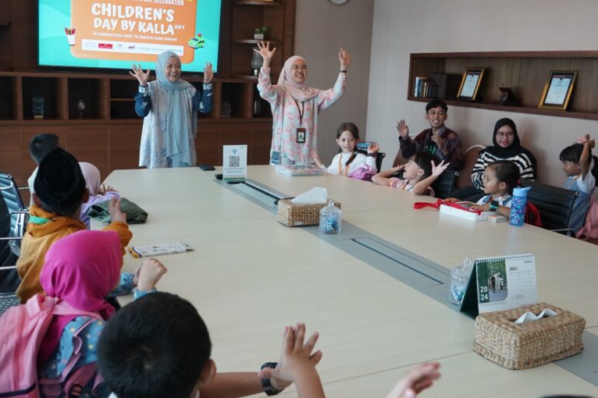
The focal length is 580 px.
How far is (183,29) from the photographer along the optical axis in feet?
19.7

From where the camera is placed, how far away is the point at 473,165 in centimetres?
522

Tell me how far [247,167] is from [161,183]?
86 centimetres

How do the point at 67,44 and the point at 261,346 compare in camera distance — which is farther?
the point at 67,44

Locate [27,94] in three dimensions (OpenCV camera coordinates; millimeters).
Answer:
(-2622, -1018, 5731)

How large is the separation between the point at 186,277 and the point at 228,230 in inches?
23.7

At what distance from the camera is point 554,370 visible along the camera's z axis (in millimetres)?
1414

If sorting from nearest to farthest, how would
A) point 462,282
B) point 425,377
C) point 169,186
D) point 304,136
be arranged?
point 425,377
point 462,282
point 169,186
point 304,136

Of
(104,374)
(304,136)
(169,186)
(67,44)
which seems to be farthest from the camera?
(67,44)

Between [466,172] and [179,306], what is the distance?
15.0 ft

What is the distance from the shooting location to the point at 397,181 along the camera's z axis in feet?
12.4

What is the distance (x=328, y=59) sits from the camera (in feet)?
21.7

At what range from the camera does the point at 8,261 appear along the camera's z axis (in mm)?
2809

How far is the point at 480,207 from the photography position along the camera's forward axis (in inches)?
119

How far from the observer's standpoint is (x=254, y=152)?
6.47 metres

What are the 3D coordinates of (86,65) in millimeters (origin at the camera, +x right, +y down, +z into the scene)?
(-2047, -1285, 5678)

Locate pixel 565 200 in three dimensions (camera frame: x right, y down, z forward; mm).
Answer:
(1439, 6, 3092)

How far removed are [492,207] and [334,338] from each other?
1828 mm

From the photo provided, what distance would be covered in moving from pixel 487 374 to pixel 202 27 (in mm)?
5425

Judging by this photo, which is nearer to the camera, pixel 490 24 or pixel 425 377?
pixel 425 377

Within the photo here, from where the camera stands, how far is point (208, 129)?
20.1ft

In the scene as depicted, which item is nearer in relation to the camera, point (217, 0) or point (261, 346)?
point (261, 346)

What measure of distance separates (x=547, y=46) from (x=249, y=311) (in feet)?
12.8
